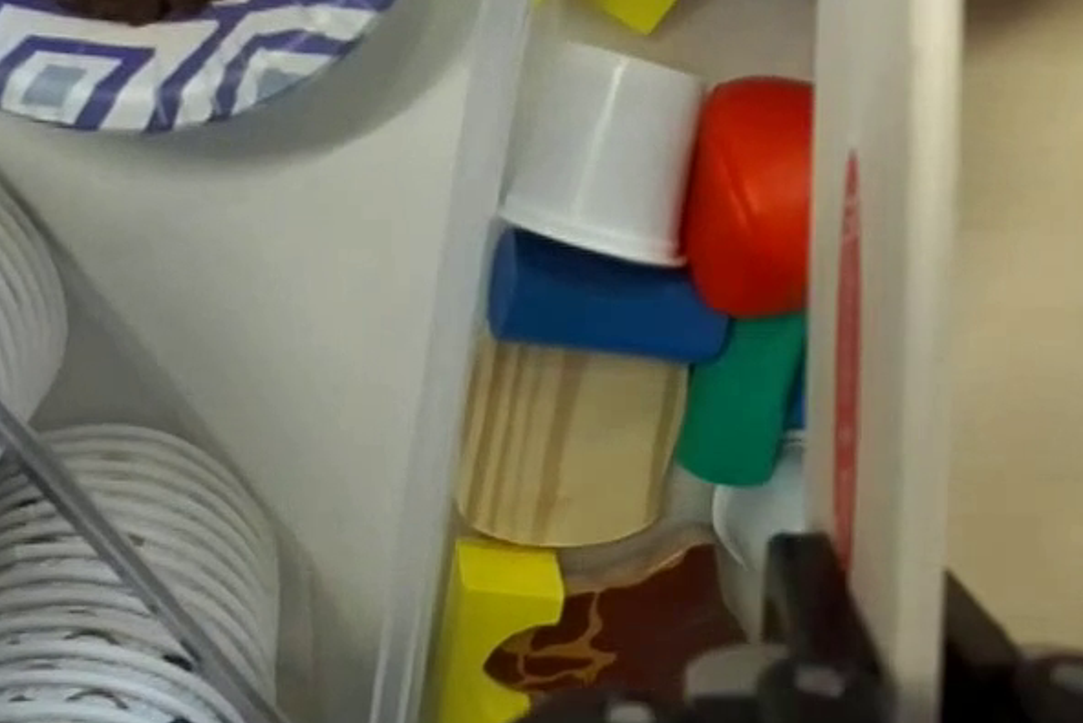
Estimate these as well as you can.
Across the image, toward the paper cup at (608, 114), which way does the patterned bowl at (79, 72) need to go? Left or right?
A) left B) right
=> B
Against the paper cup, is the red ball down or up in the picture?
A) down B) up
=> A
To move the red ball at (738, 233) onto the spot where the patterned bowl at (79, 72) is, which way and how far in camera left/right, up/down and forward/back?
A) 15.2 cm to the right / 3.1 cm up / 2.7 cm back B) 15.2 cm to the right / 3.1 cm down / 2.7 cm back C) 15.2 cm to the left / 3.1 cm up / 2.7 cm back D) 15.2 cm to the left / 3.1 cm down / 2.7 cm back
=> C
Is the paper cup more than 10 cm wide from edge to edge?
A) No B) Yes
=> A
